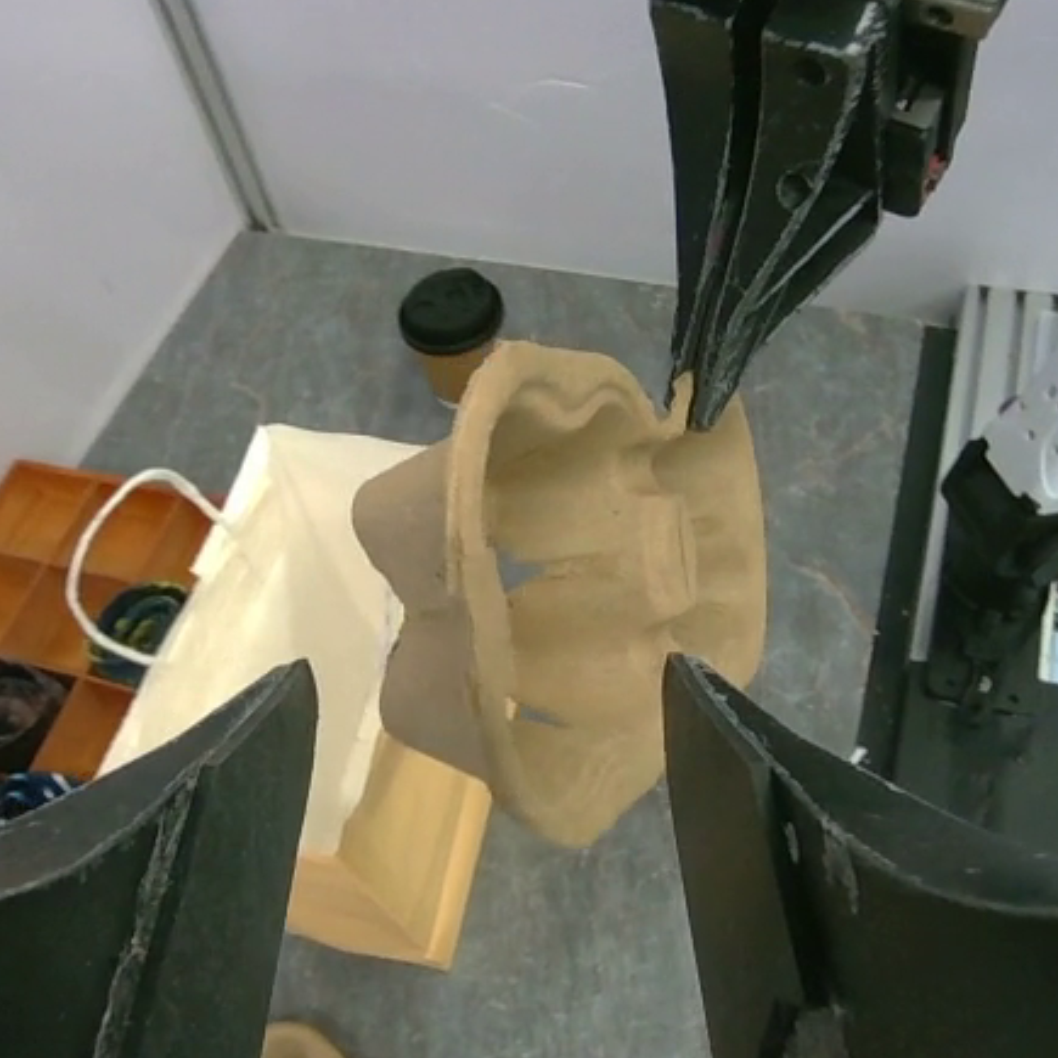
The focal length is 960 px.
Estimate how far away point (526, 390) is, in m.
0.18
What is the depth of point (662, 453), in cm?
30.2
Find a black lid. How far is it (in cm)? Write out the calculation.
Position in the image: (451, 312)
Edges: (400, 311), (502, 311)
Size in pixels = 502 - 400 = 102 px
True size ≈ 8.4 cm
Depth = focal length × true size / size in pixels = 960 × 8.4 / 102 = 79.1 cm
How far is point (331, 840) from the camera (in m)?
0.38
